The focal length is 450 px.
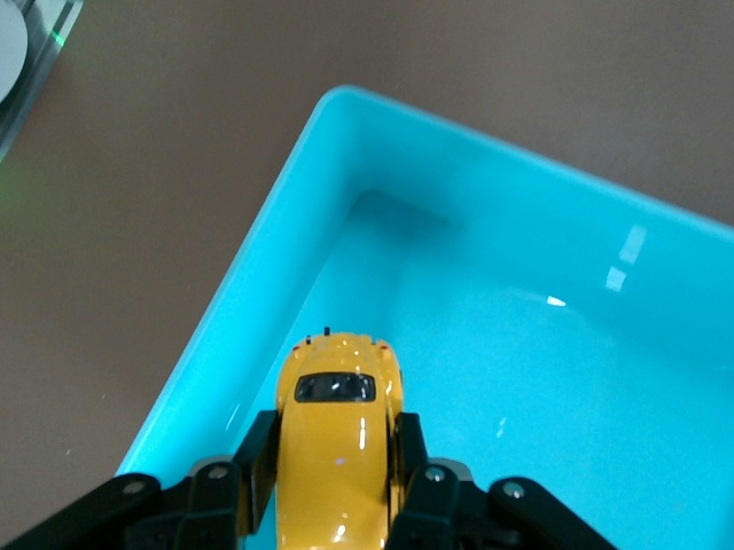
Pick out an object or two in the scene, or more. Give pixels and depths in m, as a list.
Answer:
- car (335, 441): 0.138 m

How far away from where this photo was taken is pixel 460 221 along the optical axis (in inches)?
11.73

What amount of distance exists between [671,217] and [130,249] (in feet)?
1.119

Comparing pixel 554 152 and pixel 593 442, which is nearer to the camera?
pixel 593 442

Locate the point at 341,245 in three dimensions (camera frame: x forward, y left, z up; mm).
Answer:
(309, 20, 22)

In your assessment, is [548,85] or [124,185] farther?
[124,185]

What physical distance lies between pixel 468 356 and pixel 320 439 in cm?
16.7

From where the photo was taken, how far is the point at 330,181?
0.262 meters

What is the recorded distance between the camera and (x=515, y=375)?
0.279 metres

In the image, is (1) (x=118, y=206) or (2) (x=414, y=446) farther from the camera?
(1) (x=118, y=206)

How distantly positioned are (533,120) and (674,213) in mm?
150

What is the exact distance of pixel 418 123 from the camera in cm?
21.6

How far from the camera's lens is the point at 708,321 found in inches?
10.20

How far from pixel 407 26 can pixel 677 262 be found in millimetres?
256

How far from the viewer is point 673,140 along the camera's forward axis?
0.982 ft

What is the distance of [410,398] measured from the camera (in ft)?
0.931

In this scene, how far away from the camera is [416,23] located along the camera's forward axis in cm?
34.2

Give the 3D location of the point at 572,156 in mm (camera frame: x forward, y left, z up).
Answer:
(305, -141, 84)
